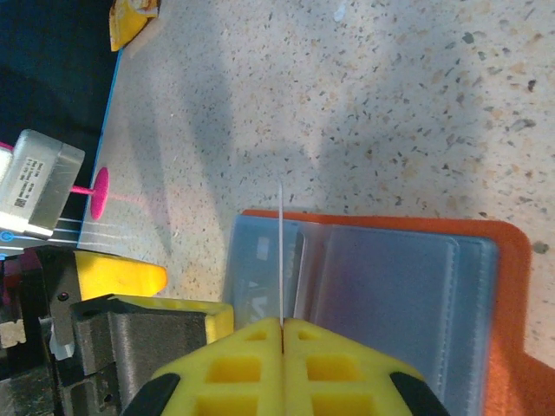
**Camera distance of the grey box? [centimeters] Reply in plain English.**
About 14 cm from the camera.

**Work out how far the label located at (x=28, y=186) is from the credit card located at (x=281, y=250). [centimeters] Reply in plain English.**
11 cm or so.

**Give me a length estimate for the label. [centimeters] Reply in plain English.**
It comes to about 2 cm.

